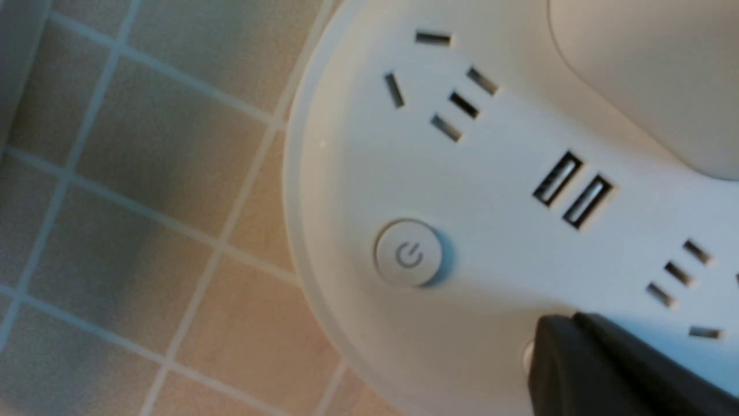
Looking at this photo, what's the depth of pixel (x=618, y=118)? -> 11.7 centimetres
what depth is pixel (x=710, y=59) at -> 7.9 centimetres
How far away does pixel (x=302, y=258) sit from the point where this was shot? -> 12.6 centimetres
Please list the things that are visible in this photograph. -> White rounded device, buttons, tiled surface, dark gripper tip
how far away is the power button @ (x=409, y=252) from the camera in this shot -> 12.0 centimetres
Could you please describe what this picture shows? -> A white, rounded device with buttons and slots rests on a tiled surface, with a dark gripper tip at the lower edge of the view.
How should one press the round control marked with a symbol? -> Press it gently and straight down at its centre.
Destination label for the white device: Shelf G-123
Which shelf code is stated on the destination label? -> G-123
